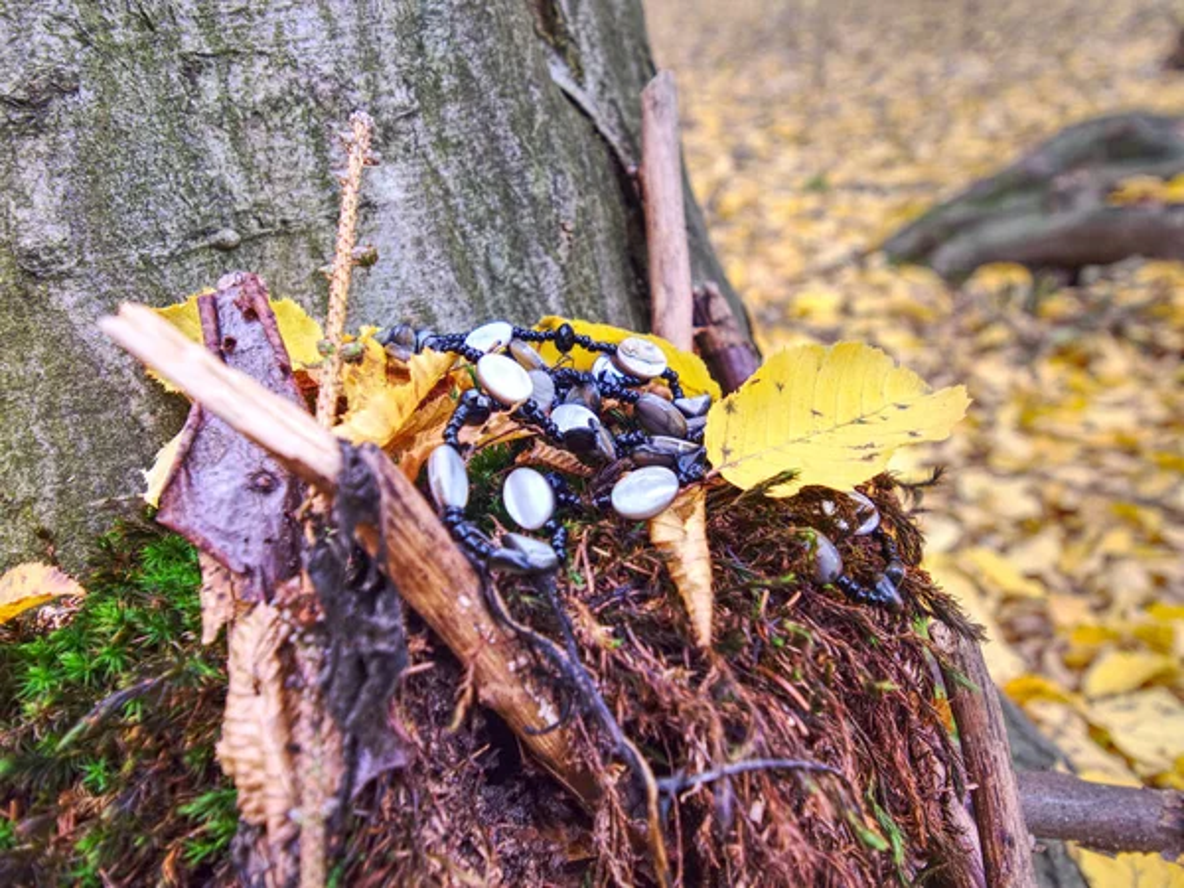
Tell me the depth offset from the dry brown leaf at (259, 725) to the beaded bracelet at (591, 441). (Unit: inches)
1.9 in
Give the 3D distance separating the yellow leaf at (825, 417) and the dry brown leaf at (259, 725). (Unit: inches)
6.5 in
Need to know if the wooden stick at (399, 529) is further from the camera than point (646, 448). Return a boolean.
false
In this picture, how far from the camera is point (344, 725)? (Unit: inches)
9.4 in
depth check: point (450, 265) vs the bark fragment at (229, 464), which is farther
point (450, 265)
